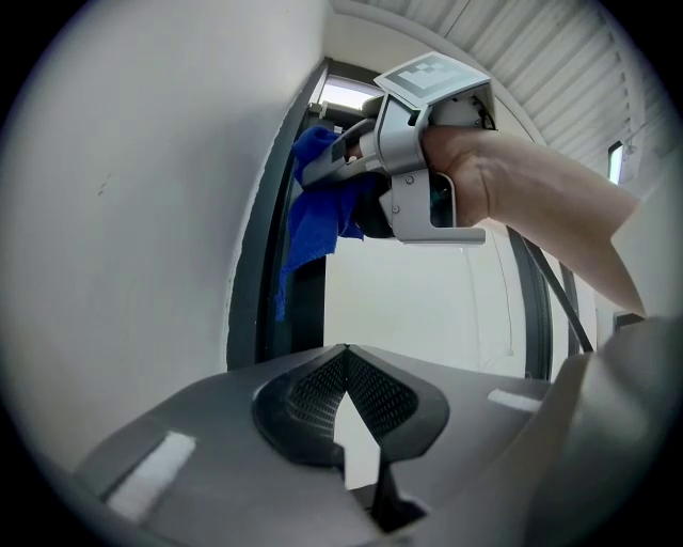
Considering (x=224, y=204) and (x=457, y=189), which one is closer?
(x=457, y=189)

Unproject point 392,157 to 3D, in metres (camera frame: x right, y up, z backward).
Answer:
(0.032, 0.075, -0.093)

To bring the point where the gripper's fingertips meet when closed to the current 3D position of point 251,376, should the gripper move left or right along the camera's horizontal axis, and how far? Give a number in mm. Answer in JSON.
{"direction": "left", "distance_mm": 49}

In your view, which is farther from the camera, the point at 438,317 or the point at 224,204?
the point at 438,317

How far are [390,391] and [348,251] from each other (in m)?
0.241

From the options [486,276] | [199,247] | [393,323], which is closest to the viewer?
[199,247]

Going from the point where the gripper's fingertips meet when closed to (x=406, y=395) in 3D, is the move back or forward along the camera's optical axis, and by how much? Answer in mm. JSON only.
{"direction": "back", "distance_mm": 55}

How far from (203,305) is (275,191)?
0.486 ft

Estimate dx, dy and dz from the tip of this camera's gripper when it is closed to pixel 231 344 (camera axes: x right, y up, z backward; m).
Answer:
(-0.115, -0.016, -0.016)

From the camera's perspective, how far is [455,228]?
0.086m

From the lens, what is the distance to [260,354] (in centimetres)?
13.3

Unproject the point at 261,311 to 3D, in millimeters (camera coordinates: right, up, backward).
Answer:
(-80, -40, -144)

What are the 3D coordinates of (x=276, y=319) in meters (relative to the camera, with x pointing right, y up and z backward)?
(-0.066, -0.048, -0.147)

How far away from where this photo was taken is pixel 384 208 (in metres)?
0.119

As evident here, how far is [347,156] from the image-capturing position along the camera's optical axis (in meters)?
0.121

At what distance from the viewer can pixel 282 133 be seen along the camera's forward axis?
0.691 ft

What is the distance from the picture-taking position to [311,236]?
0.452ft

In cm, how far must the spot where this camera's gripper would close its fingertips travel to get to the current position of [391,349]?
18.3

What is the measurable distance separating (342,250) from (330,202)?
0.453ft

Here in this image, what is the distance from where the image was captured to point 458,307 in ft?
1.054

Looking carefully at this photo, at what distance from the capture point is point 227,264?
14.0cm

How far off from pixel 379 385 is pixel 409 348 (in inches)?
9.15

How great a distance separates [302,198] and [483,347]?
0.514 metres

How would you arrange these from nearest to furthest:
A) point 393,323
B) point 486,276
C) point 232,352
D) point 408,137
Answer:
1. point 408,137
2. point 232,352
3. point 393,323
4. point 486,276

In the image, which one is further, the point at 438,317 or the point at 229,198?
the point at 438,317

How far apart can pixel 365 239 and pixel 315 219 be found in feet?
0.564

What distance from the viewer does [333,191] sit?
15.1 cm
